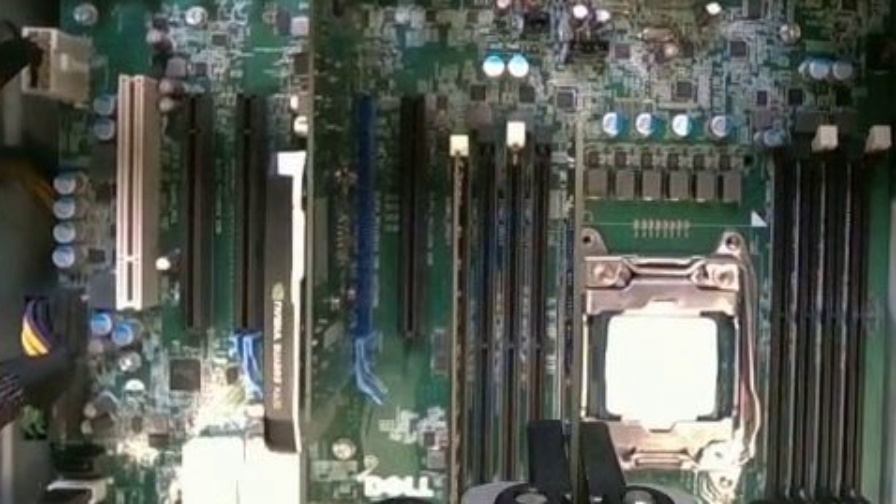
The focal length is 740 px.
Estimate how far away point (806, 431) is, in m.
0.29
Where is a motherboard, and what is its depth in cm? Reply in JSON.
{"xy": [377, 229], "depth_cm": 28.5}
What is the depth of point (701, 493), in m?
0.29
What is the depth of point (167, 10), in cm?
28.1
